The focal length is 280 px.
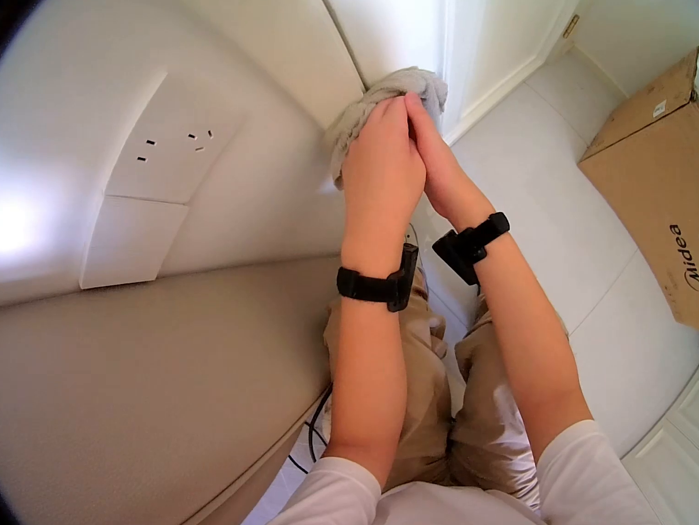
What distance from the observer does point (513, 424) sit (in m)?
0.290

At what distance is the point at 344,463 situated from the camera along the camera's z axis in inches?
9.59

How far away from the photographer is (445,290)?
0.841 metres

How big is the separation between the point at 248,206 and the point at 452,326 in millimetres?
808

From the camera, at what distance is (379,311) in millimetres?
248

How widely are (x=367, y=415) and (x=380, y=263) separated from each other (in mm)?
158

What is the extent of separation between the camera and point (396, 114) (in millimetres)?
248

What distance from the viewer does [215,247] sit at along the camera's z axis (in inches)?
10.47

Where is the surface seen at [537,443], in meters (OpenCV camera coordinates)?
(0.196, 0.191, 0.203)

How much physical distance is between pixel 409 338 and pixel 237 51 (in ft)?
1.072

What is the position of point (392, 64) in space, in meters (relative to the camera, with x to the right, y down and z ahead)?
(0.046, -0.243, 0.282)

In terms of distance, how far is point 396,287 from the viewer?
0.247m

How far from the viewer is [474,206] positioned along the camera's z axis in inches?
10.11

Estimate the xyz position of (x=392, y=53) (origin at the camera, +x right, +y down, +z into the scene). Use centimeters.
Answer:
(4.8, -26.4, 28.1)

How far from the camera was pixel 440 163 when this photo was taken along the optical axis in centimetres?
25.7

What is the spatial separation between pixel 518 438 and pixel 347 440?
242 millimetres
